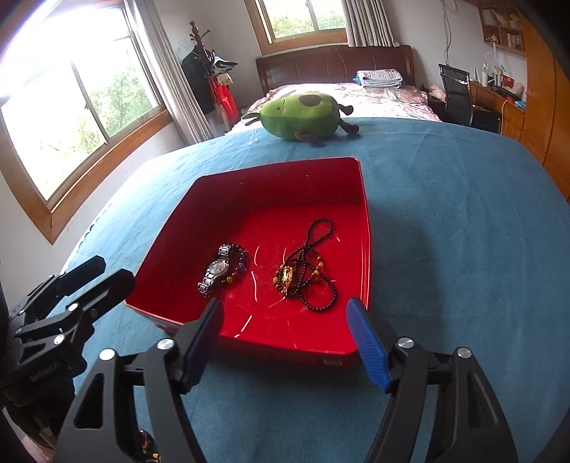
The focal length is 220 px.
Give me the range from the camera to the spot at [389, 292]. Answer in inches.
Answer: approx. 8.0 inches
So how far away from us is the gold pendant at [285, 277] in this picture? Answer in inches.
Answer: approx. 9.3 inches
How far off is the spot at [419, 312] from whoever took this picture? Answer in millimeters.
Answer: approx. 179 millimeters
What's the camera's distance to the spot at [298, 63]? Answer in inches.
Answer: approx. 73.4 inches
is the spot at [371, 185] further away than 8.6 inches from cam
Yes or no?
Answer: yes
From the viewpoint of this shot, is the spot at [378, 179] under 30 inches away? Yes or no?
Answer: yes
